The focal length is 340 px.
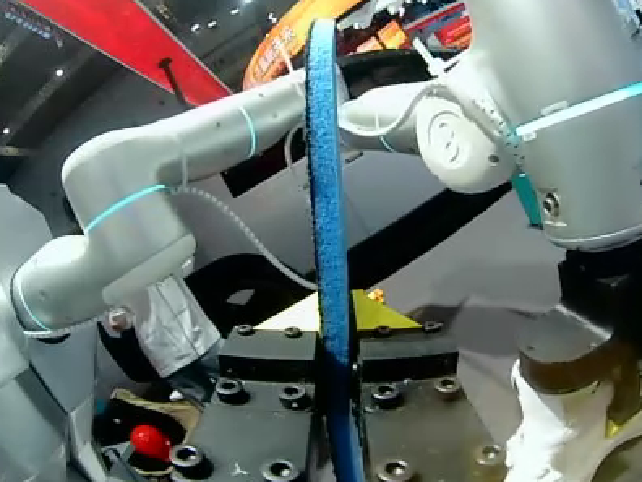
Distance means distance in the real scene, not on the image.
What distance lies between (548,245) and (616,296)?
1.802 feet

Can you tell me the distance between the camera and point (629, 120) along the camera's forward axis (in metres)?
0.111

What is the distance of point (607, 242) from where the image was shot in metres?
0.136

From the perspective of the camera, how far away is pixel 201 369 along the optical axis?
1.440 metres

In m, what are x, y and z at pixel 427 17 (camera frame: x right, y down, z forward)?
(2.262, -4.654, 5.889)

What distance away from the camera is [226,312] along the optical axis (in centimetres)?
278.4

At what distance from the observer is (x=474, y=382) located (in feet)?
1.472

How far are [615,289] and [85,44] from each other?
6.830 meters

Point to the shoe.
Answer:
(590, 419)

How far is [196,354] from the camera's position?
4.712 ft

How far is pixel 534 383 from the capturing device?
172 millimetres

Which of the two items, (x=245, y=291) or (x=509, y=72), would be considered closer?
(x=509, y=72)

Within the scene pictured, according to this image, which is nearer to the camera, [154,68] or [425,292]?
[425,292]

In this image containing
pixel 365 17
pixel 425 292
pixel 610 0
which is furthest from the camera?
pixel 365 17

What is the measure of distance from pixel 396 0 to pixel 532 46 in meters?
7.595

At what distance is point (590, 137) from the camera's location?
0.411 ft

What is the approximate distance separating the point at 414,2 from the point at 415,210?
5885 millimetres

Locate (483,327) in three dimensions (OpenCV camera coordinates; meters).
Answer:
(0.280, 0.163, 0.547)

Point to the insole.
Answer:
(328, 252)
